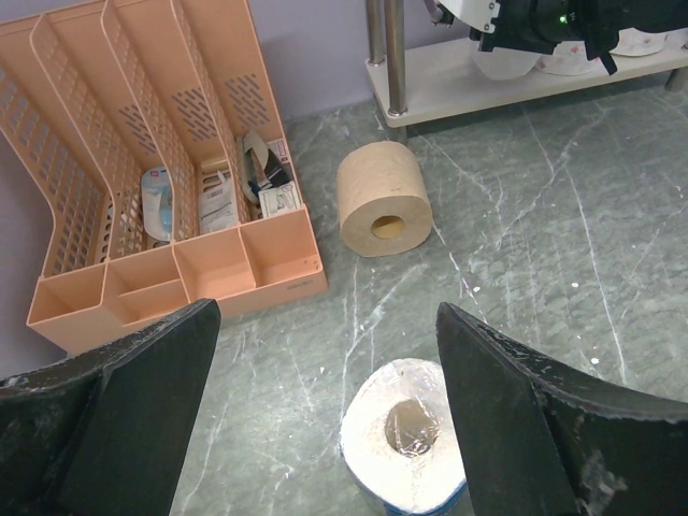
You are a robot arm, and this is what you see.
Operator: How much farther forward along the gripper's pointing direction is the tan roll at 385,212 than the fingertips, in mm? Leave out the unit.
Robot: 280
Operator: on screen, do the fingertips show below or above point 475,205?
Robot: below
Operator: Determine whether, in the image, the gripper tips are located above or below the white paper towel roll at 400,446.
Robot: above
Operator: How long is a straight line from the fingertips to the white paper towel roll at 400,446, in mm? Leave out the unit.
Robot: 199
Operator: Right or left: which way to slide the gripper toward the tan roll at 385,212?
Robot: right
